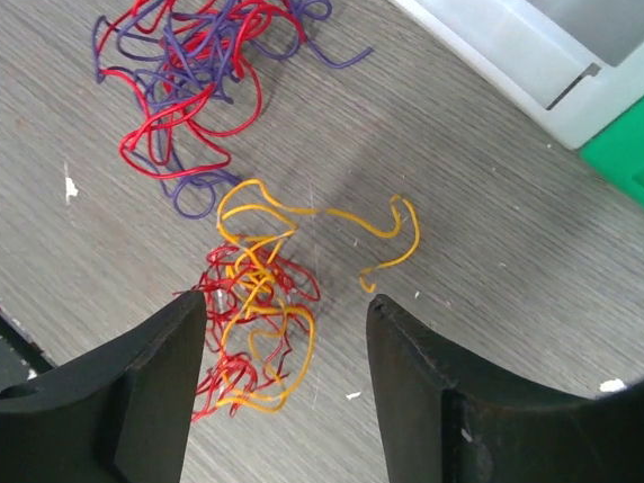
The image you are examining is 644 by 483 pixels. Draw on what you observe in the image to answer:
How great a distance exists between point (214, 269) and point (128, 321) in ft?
0.219

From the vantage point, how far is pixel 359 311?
0.223m

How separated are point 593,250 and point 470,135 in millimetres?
64

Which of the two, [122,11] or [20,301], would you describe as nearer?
[122,11]

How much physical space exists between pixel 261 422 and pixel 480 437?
20.3 centimetres

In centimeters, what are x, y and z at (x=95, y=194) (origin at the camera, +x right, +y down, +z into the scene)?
(-12.6, -2.6, 26.2)

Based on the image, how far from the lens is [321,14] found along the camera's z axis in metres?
0.212

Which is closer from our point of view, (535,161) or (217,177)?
(535,161)

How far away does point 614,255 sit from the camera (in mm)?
190

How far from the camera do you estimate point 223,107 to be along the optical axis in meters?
0.232

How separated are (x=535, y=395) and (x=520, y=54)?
0.121 metres

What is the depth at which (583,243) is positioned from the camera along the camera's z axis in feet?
0.631

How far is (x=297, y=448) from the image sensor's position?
0.242 meters

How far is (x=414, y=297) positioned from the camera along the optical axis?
215mm

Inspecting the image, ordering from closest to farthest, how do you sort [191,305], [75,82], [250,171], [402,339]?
[402,339], [191,305], [250,171], [75,82]

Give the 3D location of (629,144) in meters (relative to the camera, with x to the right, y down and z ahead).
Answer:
(0.090, -0.028, 0.148)

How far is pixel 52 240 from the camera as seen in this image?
10.85 inches

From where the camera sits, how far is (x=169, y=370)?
0.105m

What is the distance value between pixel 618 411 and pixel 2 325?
0.359m

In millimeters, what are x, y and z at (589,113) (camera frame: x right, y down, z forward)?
(80, -39, 151)

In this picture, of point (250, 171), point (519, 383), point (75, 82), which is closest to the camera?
point (519, 383)

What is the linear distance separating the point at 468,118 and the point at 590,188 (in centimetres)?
5.3

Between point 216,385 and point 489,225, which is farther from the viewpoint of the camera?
point 216,385
